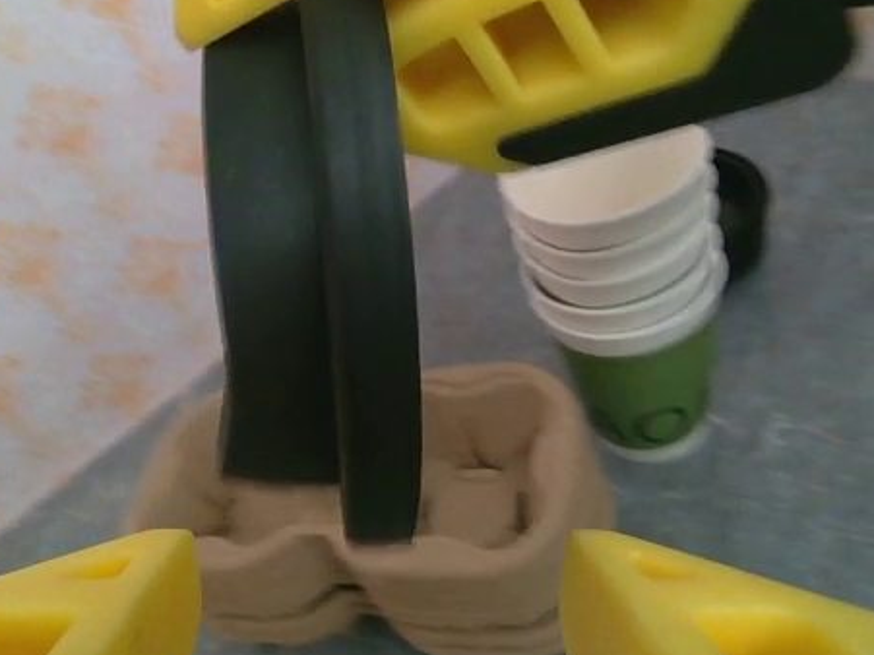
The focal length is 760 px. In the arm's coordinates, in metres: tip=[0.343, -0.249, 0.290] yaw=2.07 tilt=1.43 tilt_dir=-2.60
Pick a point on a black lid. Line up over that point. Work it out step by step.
Black lid: at (342, 262)
Where the gripper would land: (378, 564)
Offset right in the image ≈ 0.011 m, ignoring height (the point only appears left of the landing spot because of the viewpoint)
Offset up in the image ≈ 0.007 m
Image right, in the arm's axes = (cos(yaw), sin(yaw)) = (cos(2.07), sin(2.07)) = (-0.479, 0.878)
Image up, in the arm's axes = (-sin(yaw), cos(yaw)) = (-0.878, -0.479)
Move = offset right × image right + offset up × image up = 0.011 × (-0.479, 0.878) + 0.007 × (-0.878, -0.479) = (-0.011, 0.006) m
New position = tip + move = (0.343, -0.249) + (-0.011, 0.006) = (0.332, -0.243) m
Distance to move = √((-0.011)² + 0.006²) = 0.013 m
Lined up before the move (within 0.02 m)? 0.013 < 0.02, so yes
